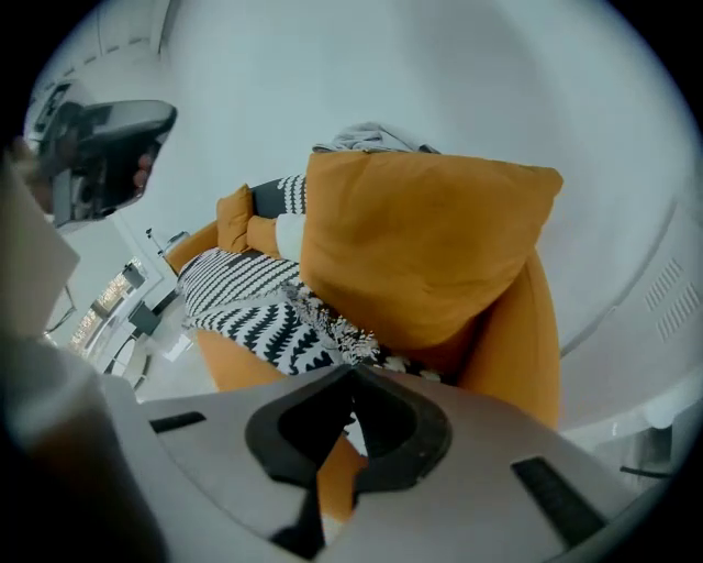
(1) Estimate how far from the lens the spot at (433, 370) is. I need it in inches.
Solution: Estimated at 9.9 in.
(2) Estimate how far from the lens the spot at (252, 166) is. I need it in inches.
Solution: Estimated at 27.6 in.
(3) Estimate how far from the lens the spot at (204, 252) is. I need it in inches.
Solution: Estimated at 38.3 in.
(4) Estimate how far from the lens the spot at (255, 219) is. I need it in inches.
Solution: Estimated at 28.7 in.
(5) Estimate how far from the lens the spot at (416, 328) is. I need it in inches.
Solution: Estimated at 9.2 in.
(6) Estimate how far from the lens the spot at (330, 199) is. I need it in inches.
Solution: Estimated at 13.0 in.
